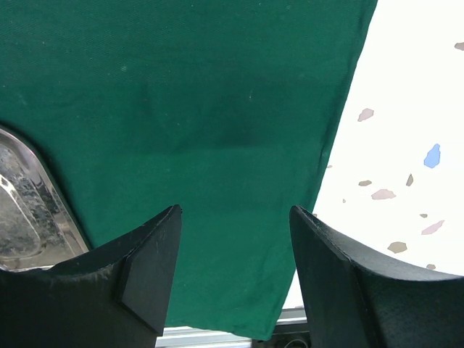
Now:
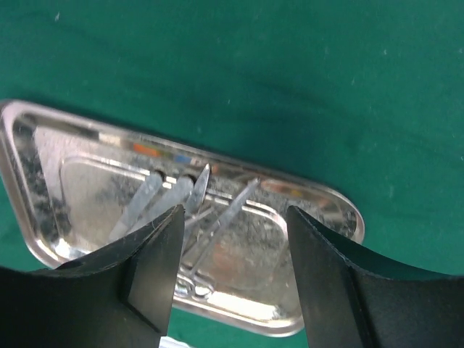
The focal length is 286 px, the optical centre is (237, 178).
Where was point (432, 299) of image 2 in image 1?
on the gripper
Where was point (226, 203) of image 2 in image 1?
out of view
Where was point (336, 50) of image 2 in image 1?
out of view
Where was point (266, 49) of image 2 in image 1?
out of view
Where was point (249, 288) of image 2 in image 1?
[31, 252]
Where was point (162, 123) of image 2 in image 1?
out of view
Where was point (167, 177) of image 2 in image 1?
out of view
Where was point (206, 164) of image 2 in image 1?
out of view
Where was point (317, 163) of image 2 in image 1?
out of view
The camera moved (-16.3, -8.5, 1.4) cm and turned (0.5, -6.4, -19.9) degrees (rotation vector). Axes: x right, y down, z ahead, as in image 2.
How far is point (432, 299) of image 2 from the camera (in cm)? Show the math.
Match in image 1: it moves with the camera, so can't triangulate
Estimated depth ≈ 4.3 cm
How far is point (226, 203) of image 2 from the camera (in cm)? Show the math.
Match in image 1: out of view, so can't triangulate
Estimated depth ≈ 18.9 cm
